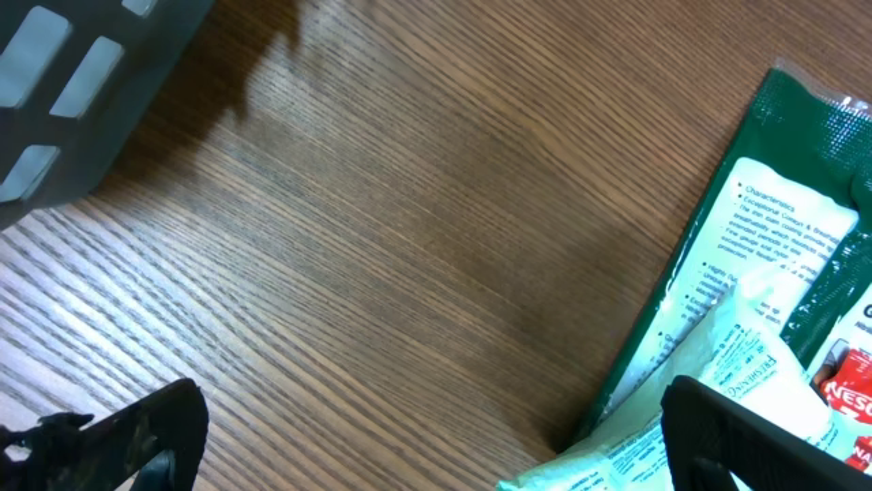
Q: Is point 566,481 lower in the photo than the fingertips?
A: Yes.
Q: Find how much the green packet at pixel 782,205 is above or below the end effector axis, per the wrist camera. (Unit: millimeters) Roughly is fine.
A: Shift 10 mm up to line up.
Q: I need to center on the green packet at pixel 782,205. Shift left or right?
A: Right, as far as I can tell.
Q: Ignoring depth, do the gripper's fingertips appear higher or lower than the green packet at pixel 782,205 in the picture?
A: In the picture, the gripper's fingertips appear lower than the green packet at pixel 782,205.
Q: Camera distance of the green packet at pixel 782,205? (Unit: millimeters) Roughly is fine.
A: It's about 176 mm away.
